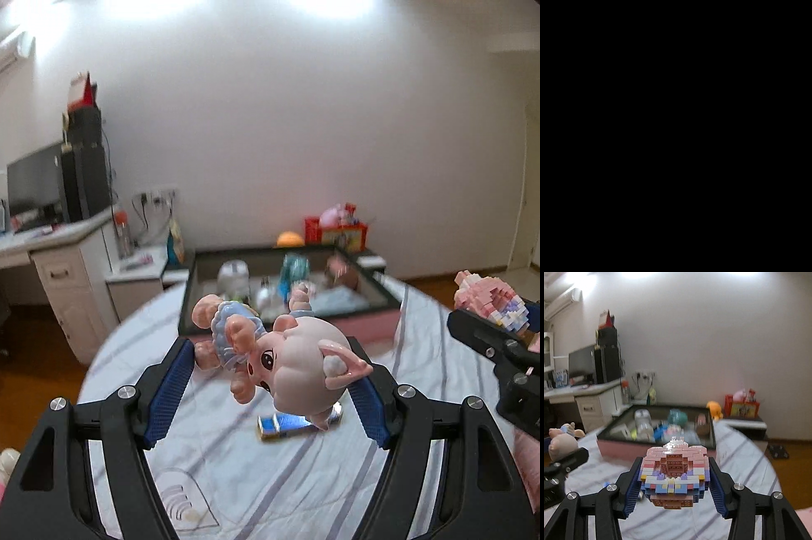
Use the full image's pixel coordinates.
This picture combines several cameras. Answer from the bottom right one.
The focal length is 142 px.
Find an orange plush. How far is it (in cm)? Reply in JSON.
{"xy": [714, 408], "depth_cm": 120.2}
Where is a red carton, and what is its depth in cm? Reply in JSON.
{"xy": [743, 405], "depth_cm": 121.7}
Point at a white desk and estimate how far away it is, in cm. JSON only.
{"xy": [585, 392], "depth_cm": 104.4}
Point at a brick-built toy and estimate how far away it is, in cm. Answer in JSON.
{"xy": [674, 469], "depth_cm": 10.9}
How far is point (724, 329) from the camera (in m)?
1.105
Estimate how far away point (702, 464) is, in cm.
9.6
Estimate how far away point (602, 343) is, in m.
1.083
